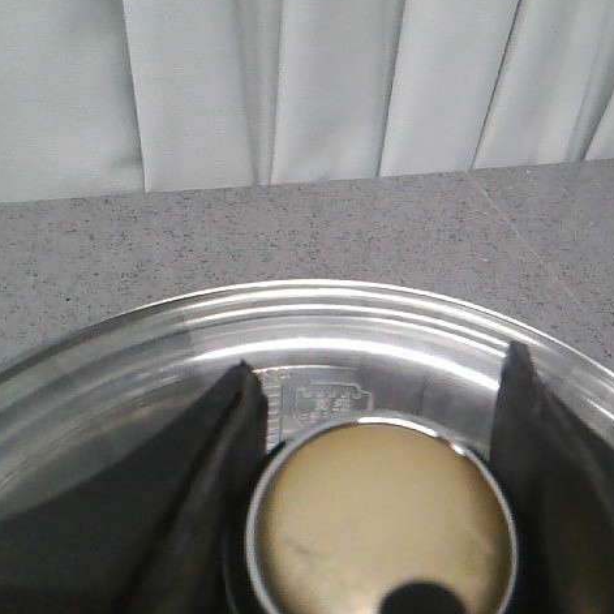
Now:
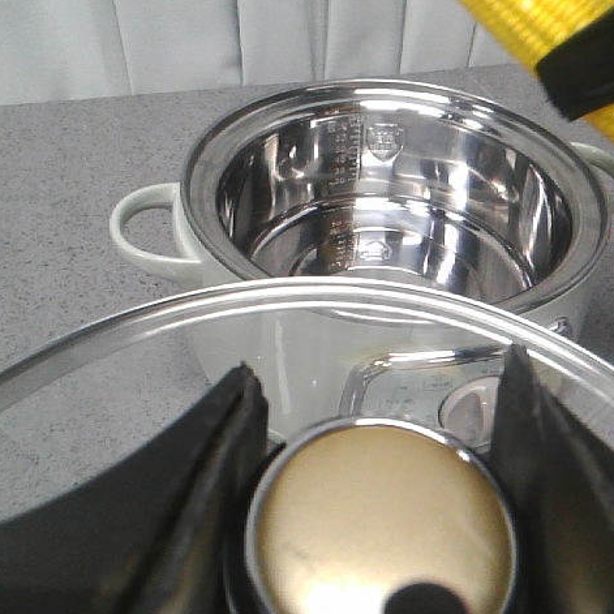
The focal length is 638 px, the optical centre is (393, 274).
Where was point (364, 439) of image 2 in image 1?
moved
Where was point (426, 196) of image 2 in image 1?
hidden
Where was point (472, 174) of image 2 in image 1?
hidden
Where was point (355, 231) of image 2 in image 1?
hidden
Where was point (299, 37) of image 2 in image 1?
[233, 127]
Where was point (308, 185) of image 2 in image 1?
hidden
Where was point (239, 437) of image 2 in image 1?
on the gripper
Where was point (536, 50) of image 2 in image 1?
moved
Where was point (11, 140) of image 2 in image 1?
out of view
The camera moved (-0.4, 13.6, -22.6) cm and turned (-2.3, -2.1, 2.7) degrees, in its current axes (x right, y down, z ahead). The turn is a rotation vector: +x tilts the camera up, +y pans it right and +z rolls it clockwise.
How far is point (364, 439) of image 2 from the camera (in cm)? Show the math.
In image 1: it moved, so can't triangulate
Depth ≈ 10.4 cm
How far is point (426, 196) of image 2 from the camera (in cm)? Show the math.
In image 1: hidden, so can't triangulate
Depth ≈ 46.8 cm
